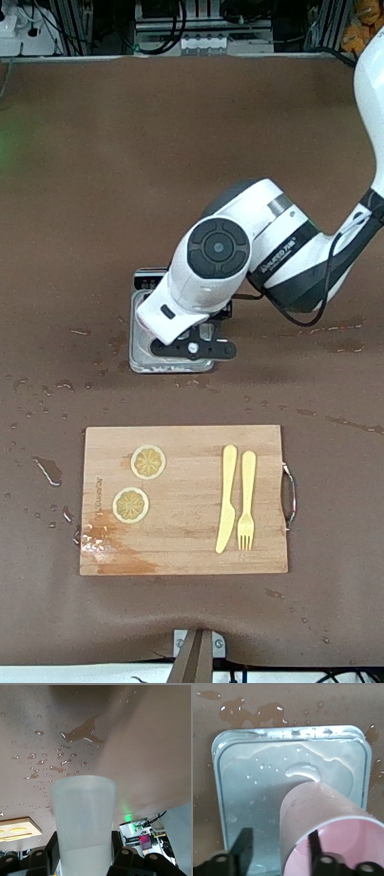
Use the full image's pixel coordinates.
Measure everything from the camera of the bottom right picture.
Right or left: which way to slide the gripper toward the grey scale tray at (245, 790)? Left
Homework: in the wrist camera image, how far above or below the gripper axis is the grey scale tray at (245, 790)? 3.5 centimetres up
